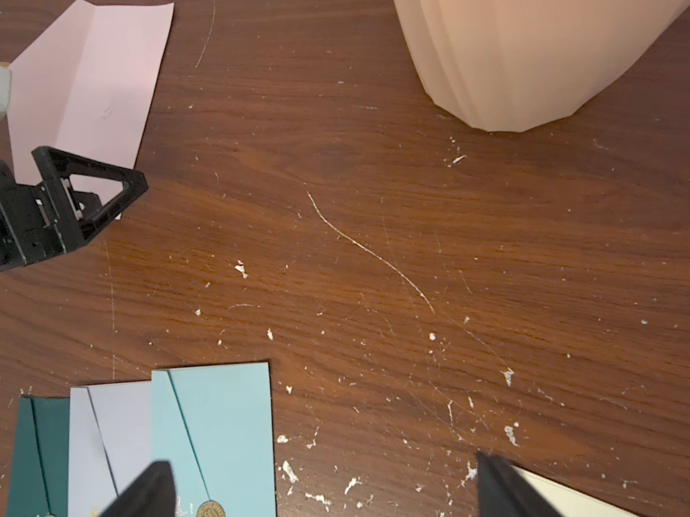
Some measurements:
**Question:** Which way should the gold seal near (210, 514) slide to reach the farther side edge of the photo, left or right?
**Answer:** right

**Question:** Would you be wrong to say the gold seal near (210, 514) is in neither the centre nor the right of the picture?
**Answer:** no

